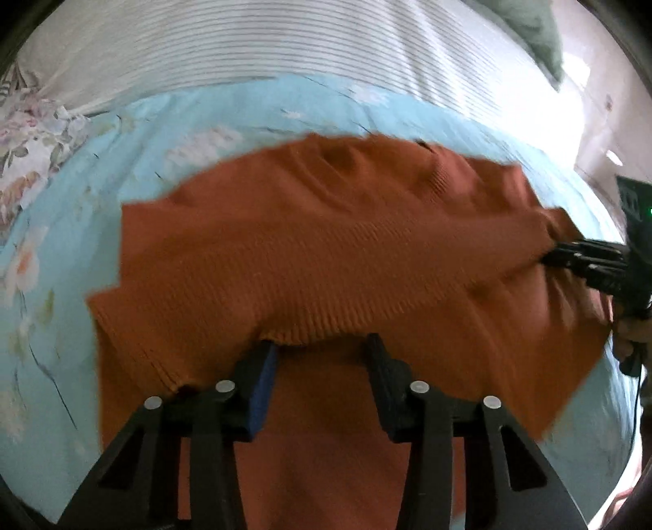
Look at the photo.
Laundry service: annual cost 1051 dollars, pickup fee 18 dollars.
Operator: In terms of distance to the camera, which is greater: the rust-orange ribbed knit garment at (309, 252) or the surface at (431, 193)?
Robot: the surface at (431, 193)
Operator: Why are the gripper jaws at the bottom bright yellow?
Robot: They aren't yellow; the gripper jaws at the bottom are black.
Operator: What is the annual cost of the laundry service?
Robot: The laundry service costs 1051 dollars a year.
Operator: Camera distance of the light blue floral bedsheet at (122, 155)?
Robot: ~181 millimetres
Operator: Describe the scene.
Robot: A rust-orange knit garment lies bunched up on a light blue floral sheet. Black gripper jaws reach in from the bottom, and another black gripper, with a hand near it, touches the garment from the right. A pale striped fabric and a bit of green cloth are visible at the top.
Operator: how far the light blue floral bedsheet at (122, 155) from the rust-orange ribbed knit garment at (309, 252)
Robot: ~242 millimetres
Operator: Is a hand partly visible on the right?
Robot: Yes, at the right edge.
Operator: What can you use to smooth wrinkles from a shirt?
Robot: An iron or a steamer.
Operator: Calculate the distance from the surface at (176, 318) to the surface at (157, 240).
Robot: ~56 millimetres
